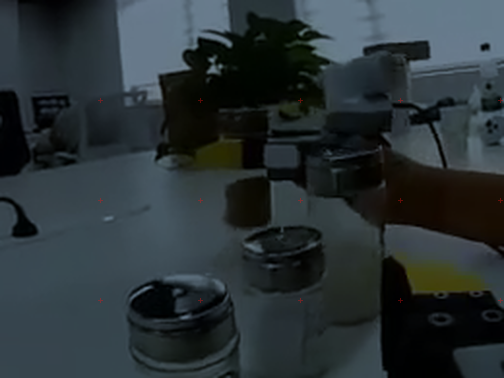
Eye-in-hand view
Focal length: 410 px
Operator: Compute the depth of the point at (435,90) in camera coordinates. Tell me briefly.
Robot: The camera depth at the point at (435,90) is 85.1 in.
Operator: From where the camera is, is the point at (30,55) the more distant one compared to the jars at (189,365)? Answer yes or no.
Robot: Yes.
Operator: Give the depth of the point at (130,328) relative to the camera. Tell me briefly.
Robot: The camera depth at the point at (130,328) is 6.1 in.
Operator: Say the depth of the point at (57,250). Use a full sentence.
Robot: The distance from the camera to the point at (57,250) is 17.8 in.
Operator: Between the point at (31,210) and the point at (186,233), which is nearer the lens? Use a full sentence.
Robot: Of the point at (186,233) and the point at (31,210), the one in front from the camera's view is the point at (186,233).
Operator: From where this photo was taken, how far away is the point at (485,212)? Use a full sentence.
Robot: The z-distance from the camera to the point at (485,212) is 12.4 in.
